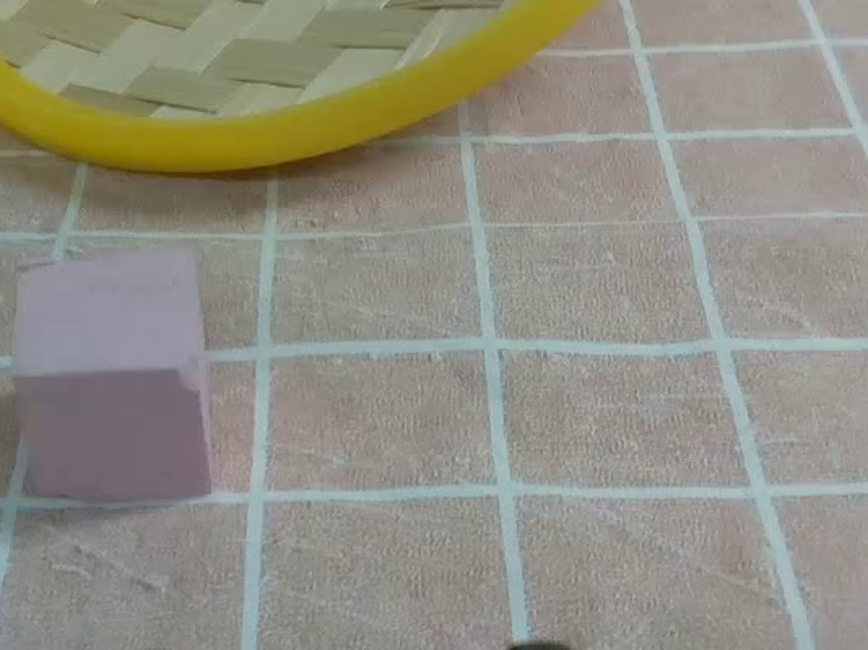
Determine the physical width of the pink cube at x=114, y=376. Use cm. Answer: About 3.4 centimetres.
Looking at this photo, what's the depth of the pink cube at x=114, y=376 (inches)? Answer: About 10.3 inches.
